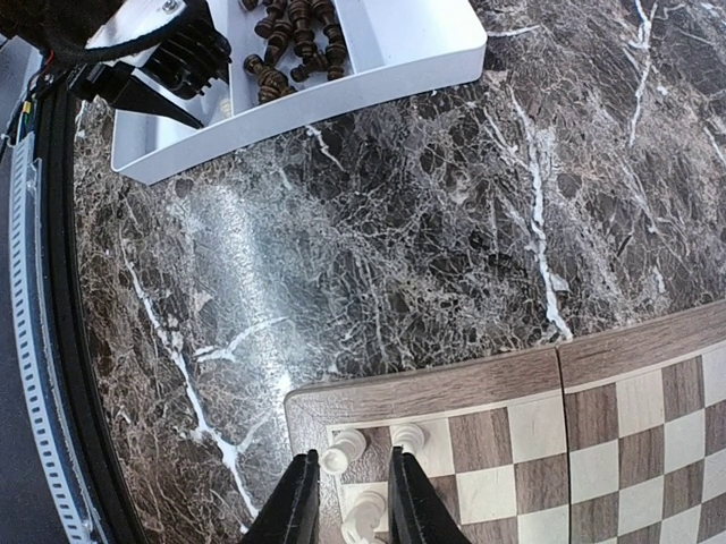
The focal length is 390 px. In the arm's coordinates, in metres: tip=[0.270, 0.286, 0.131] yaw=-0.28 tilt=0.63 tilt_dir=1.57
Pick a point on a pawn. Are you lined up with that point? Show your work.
Pawn: at (361, 521)
Where the gripper would land if it went straight down: (392, 406)
Offset right in the picture ≈ -0.011 m
Offset up in the picture ≈ -0.055 m
Picture right, in the arm's axes = (cos(yaw), sin(yaw)) = (cos(-0.28), sin(-0.28)) = (0.961, -0.276)
Picture up, in the arm's axes = (-sin(yaw), cos(yaw)) = (0.276, 0.961)
Move = offset right × picture right + offset up × picture up = -0.011 × (0.961, -0.276) + (-0.055) × (0.276, 0.961) = (-0.026, -0.050) m
Goal = tip + move = (0.270, 0.286) + (-0.026, -0.050) = (0.244, 0.236) m
Length of the move = √((-0.026)² + (-0.050)²) = 0.056 m
Lined up (within 0.02 m)? 0.056 ≥ 0.02, so no
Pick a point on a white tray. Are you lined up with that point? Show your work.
White tray: at (410, 45)
Where the gripper would land if it went straight down: (392, 406)
Offset right in the picture ≈ 0.018 m
Offset up in the picture ≈ 0.227 m
Picture right, in the arm's axes = (cos(yaw), sin(yaw)) = (cos(-0.28), sin(-0.28)) = (0.961, -0.276)
Picture up, in the arm's axes = (-sin(yaw), cos(yaw)) = (0.276, 0.961)
Move = offset right × picture right + offset up × picture up = 0.018 × (0.961, -0.276) + 0.227 × (0.276, 0.961) = (0.080, 0.213) m
Goal = tip + move = (0.270, 0.286) + (0.080, 0.213) = (0.350, 0.499) m
Length of the move = √(0.080² + 0.213²) = 0.228 m
Lined up (within 0.02 m)? 0.228 ≥ 0.02, so no
